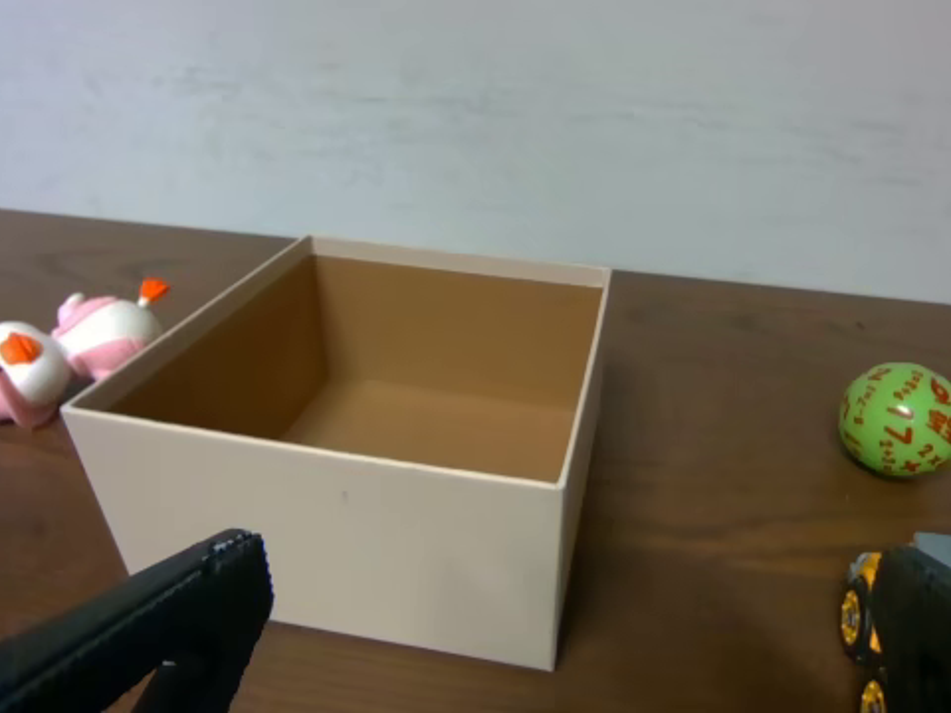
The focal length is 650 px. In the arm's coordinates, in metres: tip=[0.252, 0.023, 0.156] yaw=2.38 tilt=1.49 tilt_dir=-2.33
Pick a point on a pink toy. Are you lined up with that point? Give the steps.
Pink toy: pixel (12, 369)
Going straight down, the gripper lands: below the picture
Gap right in the picture ≈ -0.304 m
Gap up in the picture ≈ 0.230 m
Picture right, in the arm's axes = (cos(yaw), sin(yaw)) = (cos(2.38), sin(2.38)) = (-0.724, 0.690)
Picture up, in the arm's axes = (-sin(yaw), cos(yaw)) = (-0.690, -0.724)
Move = gap right · picture right + gap up · picture up = -0.304 · (-0.724, 0.690) + 0.230 · (-0.690, -0.724) = (0.061, -0.376) m
Goal = tip + move = (0.252, 0.023) + (0.061, -0.376) = (0.313, -0.353) m
Length of the move = √(0.061² + (-0.376)²) = 0.381 m
Lined up (within 0.02 m)? 0.381 ≥ 0.02, so no
